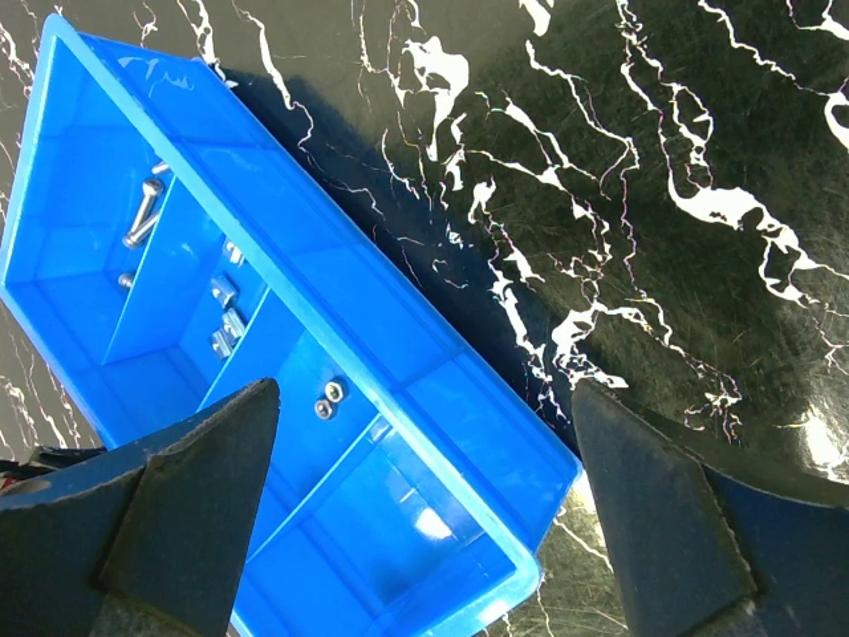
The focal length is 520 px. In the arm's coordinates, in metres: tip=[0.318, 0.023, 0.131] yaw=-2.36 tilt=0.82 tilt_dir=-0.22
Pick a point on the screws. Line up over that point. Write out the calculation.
Screws: at (142, 212)
Spot straight below the gripper: (551, 319)
Gap right in the picture ≈ -0.291 m
Gap up in the picture ≈ 0.055 m
Picture right, in the arm's axes = (cos(yaw), sin(yaw)) = (cos(-2.36), sin(-2.36)) = (-0.710, -0.704)
Picture up, in the arm's axes = (-sin(yaw), cos(yaw)) = (0.704, -0.710)
Move = gap right × picture right + gap up × picture up = -0.291 × (-0.710, -0.704) + 0.055 × (0.704, -0.710) = (0.245, 0.166) m
Goal = tip + move = (0.318, 0.023) + (0.245, 0.166) = (0.563, 0.189) m
Distance to move = √(0.245² + 0.166²) = 0.296 m
Lined up before moving (within 0.02 m)? 0.296 ≥ 0.02, so no
